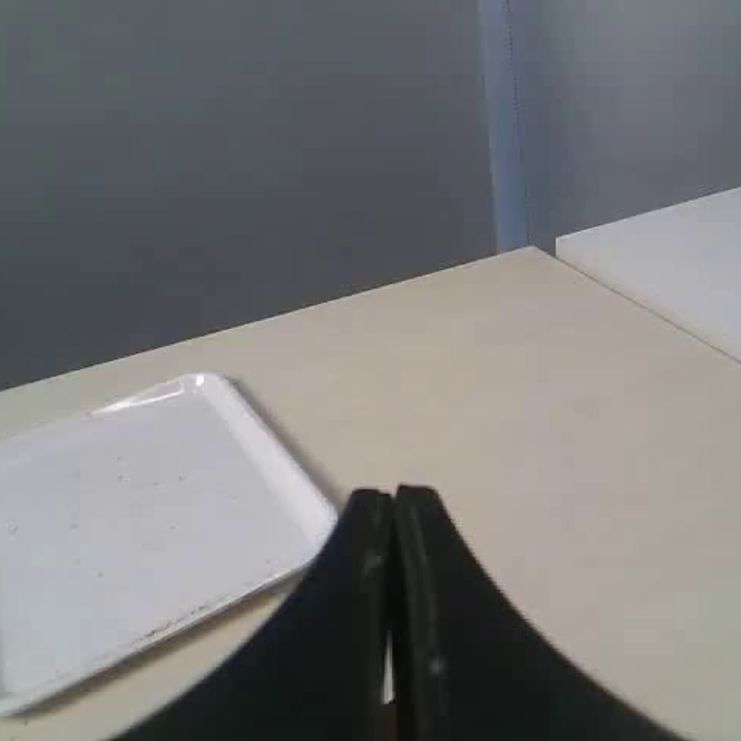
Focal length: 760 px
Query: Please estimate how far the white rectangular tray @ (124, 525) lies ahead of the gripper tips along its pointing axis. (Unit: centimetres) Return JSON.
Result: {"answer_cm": 28.8}
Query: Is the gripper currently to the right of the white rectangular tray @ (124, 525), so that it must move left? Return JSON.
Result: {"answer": true}
